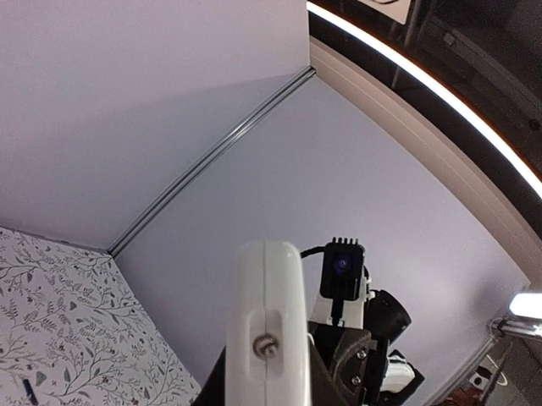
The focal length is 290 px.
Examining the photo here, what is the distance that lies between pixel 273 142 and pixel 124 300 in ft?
2.161

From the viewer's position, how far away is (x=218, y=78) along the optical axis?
0.695 m

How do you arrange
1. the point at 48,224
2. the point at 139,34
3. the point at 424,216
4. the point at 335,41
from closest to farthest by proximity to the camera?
the point at 139,34, the point at 48,224, the point at 424,216, the point at 335,41

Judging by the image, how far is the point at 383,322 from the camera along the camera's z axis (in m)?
0.280

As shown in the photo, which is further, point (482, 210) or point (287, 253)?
point (482, 210)

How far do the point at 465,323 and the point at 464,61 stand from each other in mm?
2091

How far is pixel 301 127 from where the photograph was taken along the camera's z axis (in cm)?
90.8

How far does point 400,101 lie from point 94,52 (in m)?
2.505

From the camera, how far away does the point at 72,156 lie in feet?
1.729

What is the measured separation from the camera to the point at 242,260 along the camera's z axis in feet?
0.250

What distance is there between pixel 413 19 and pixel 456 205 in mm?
1642

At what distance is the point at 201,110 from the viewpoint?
74.3 centimetres

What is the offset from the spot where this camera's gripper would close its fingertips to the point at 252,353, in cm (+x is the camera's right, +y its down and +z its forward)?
(-0.4, -1.7, -3.5)

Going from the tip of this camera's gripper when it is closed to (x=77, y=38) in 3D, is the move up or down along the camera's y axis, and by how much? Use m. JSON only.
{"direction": "up", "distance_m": 0.325}

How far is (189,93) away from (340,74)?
94.43 inches

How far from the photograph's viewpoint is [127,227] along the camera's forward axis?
871 millimetres

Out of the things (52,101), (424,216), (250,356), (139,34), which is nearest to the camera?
(250,356)

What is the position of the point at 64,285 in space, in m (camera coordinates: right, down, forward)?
(-0.472, 0.199, 0.535)

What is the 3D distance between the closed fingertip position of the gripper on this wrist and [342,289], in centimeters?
15.9

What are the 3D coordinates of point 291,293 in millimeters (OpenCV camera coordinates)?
(6, 23, 70)

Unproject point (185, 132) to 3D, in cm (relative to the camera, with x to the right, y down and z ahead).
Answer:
(-23.0, -18.6, 76.4)

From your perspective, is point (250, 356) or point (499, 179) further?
point (499, 179)

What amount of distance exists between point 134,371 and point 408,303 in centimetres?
72.2

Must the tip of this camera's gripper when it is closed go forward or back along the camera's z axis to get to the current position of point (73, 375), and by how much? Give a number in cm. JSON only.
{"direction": "forward", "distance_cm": 27.6}

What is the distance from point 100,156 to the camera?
59.5 cm

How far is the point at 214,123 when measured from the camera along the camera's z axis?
0.831 meters

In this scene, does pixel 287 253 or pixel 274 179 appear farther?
pixel 274 179
